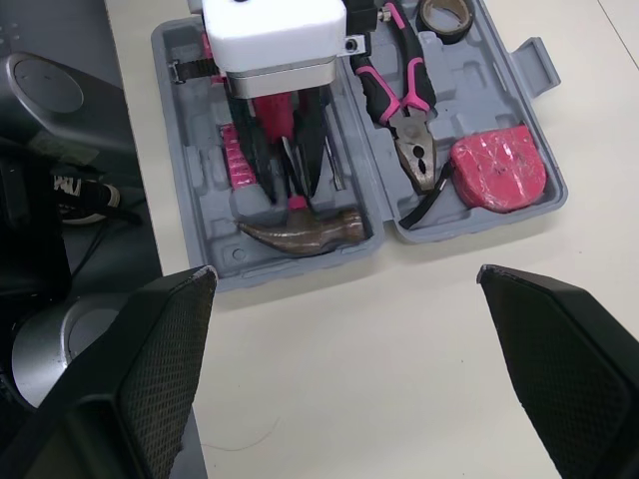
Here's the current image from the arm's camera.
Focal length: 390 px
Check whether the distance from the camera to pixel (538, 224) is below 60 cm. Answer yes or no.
yes
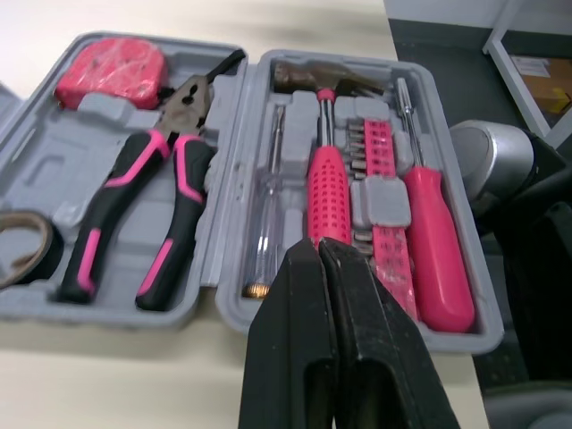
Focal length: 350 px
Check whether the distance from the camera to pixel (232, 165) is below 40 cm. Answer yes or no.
yes
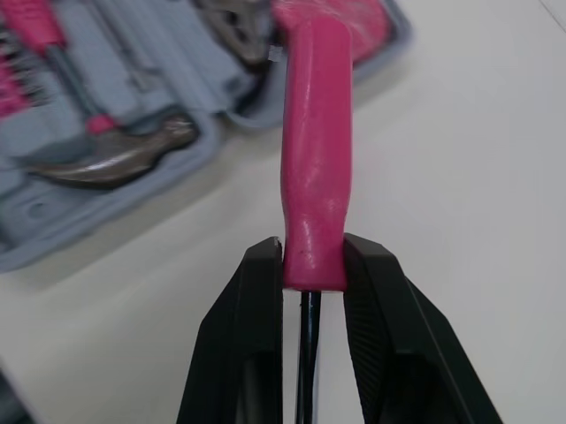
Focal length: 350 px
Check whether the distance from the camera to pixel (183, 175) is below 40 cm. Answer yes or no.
yes
